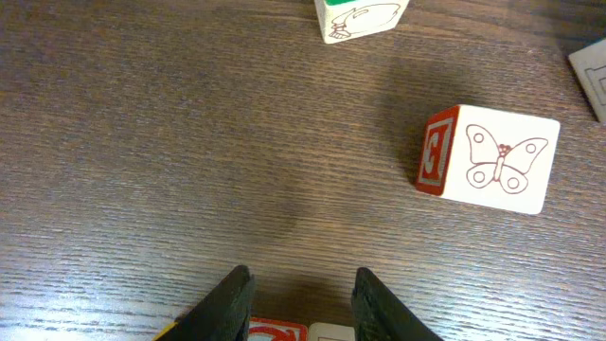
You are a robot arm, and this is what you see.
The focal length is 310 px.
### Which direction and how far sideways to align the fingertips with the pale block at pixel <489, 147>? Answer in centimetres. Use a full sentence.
Seen from the wrist camera, the pale block at pixel <489, 147> is offset from the fingertips by 6.0 cm to the right.

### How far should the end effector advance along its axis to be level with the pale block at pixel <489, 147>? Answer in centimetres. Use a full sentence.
In the pointing direction, the distance still to close between the jaws and the pale block at pixel <489, 147> is 2.0 cm.

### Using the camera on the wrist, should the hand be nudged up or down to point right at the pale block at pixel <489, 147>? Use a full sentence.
In the camera picture, the vertical way to aim at the pale block at pixel <489, 147> is up.

